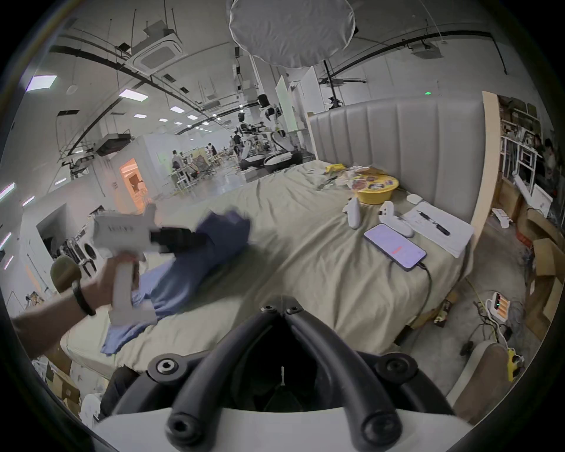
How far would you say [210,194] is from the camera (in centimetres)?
362.6

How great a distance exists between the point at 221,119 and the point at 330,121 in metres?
7.45

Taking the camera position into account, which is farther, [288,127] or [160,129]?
[160,129]

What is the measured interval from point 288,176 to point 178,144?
7581 millimetres

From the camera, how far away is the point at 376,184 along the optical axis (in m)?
0.52

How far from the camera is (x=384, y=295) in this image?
0.26 metres

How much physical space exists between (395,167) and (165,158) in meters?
8.24

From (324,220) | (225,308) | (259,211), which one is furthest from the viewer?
(259,211)

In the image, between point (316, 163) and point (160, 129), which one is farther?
point (160, 129)

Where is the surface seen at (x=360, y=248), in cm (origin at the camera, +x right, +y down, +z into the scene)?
(18.9, 5.4, 37.8)

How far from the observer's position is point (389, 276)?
285 mm

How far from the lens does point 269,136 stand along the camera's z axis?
9.098ft

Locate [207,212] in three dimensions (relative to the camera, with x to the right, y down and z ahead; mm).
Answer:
(-430, -75, 885)

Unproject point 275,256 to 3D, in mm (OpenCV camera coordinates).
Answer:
(-18, 81, 435)

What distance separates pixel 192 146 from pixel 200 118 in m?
1.42

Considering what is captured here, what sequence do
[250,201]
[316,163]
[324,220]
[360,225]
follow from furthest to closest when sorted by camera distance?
[316,163] > [250,201] > [324,220] > [360,225]

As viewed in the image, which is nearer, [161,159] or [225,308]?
[225,308]

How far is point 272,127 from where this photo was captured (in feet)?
8.37

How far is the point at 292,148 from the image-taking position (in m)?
2.92

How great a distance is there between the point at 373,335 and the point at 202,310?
0.36m

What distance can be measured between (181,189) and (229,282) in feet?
19.50

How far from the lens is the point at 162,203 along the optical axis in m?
4.86

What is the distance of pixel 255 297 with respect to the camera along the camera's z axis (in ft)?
1.11
